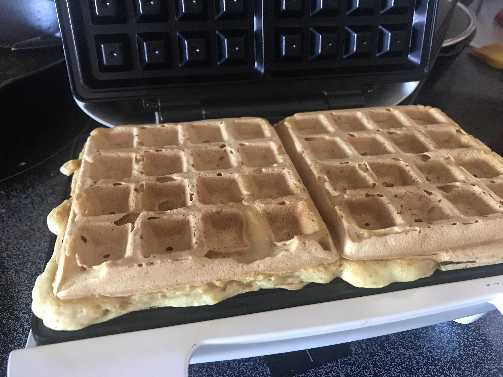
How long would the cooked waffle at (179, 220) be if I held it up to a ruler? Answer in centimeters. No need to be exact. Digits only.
11
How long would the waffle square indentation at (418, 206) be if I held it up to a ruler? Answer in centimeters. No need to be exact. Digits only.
3
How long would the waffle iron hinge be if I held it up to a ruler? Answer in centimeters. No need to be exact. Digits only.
14
